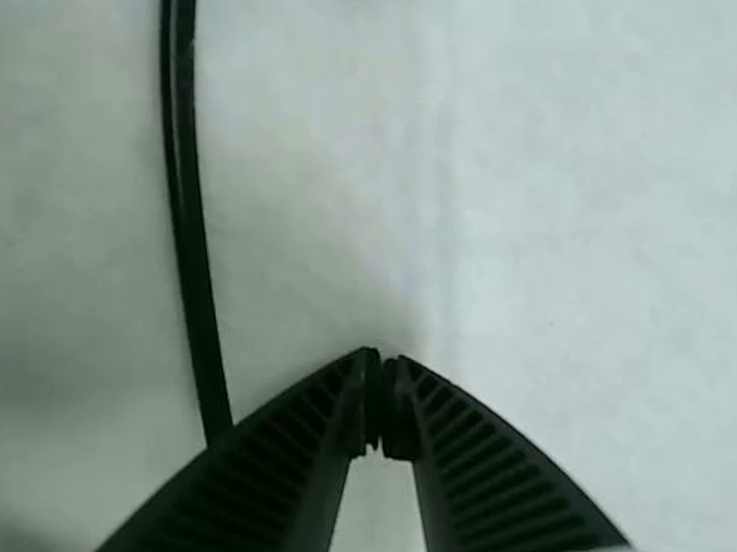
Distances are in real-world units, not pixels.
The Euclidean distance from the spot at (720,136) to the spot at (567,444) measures 6.4 centimetres.
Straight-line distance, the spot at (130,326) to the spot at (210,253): 2.0 centimetres.
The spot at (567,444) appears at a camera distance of 12.9 centimetres.
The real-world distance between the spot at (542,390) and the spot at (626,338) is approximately 1.9 centimetres.
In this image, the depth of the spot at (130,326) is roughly 12.0 centimetres.
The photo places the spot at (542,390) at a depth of 12.5 centimetres.
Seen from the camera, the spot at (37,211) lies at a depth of 11.3 centimetres.
